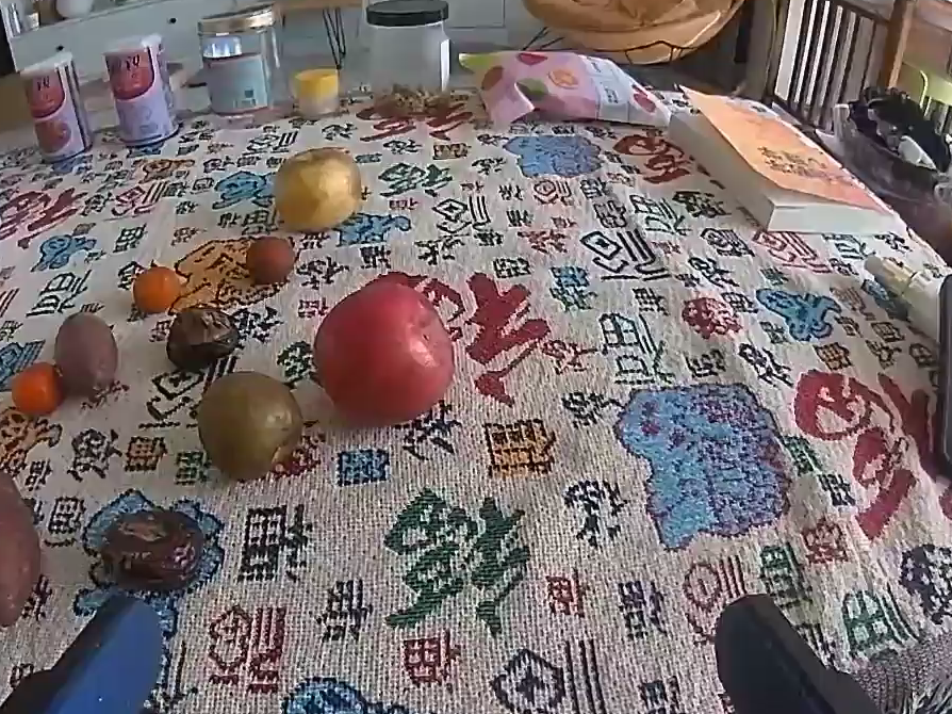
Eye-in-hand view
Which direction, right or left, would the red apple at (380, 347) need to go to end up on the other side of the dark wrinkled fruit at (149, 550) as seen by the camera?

Left

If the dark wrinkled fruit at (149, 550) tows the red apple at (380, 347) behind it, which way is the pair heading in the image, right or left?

Left

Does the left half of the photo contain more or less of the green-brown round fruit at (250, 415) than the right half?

More

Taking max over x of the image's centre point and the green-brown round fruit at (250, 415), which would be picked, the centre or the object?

The centre

